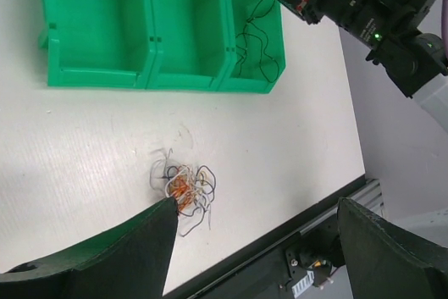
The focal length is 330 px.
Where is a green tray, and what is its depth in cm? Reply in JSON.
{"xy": [97, 36], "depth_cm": 45.2}
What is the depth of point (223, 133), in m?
0.594
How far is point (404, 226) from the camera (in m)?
0.538
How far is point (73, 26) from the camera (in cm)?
43.2
